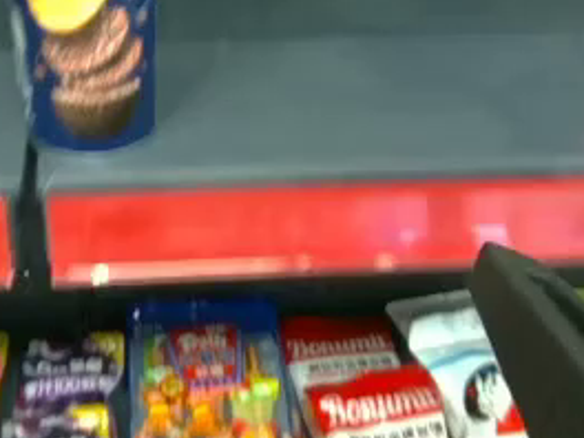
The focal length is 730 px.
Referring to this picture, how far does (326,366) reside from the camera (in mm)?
759

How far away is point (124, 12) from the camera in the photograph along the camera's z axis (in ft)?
1.021

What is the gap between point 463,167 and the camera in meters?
0.375

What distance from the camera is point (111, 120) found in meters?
0.337

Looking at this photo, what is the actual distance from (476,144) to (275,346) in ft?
1.377

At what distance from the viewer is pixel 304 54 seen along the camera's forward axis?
17.83 inches

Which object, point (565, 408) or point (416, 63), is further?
point (416, 63)

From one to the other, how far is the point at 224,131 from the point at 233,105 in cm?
2.7

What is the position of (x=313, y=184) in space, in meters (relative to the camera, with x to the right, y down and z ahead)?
(0.008, -0.015, 0.353)

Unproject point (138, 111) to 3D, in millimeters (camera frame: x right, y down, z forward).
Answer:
(-73, -51, 346)

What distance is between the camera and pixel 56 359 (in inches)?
28.20

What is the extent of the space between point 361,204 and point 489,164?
6.7cm

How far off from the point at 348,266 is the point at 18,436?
1.451 ft

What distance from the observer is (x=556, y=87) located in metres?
0.450

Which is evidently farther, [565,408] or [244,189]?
[244,189]

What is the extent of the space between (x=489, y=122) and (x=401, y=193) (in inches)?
3.16

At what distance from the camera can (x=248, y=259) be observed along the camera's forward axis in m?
0.350

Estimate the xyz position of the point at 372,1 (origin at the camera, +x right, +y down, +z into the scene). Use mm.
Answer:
(49, -143, 521)

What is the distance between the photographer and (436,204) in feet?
1.202

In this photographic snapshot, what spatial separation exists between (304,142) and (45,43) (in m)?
0.135

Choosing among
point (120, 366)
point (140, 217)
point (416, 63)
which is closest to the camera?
point (140, 217)

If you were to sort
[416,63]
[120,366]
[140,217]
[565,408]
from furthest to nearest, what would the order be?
[120,366] → [416,63] → [140,217] → [565,408]

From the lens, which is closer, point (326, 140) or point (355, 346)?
point (326, 140)
